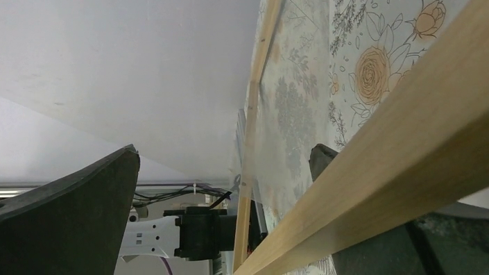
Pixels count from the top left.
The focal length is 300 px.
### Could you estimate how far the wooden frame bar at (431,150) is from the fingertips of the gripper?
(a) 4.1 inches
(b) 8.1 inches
(a) 4.1 inches

